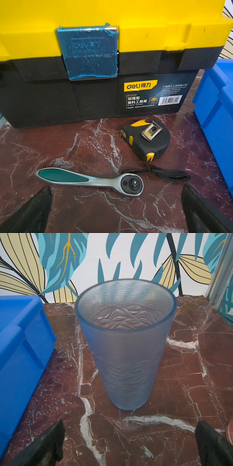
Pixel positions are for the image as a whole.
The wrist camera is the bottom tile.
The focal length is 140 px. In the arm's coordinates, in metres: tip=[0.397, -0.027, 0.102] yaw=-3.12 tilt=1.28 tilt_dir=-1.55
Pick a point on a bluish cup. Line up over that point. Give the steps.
Bluish cup: pixel (125, 345)
Going straight down, the gripper lands at: (128, 457)
Gap right in the picture ≈ 0.000 m
Gap up in the picture ≈ 0.038 m
Picture right, in the arm's axes = (cos(yaw), sin(yaw)) = (cos(-3.12), sin(-3.12)) = (-1.000, -0.022)
Picture up, in the arm's axes = (-sin(yaw), cos(yaw)) = (0.022, -1.000)
Move = gap right × picture right + gap up × picture up = 0.000 × (-1.000, -0.022) + 0.038 × (0.022, -1.000) = (0.001, -0.038) m
Goal = tip + move = (0.397, -0.027) + (0.001, -0.038) = (0.398, -0.065) m
Distance to move = √(0.001² + (-0.038)²) = 0.038 m
Already lined up (within 0.02 m)? 0.038 ≥ 0.02, so no
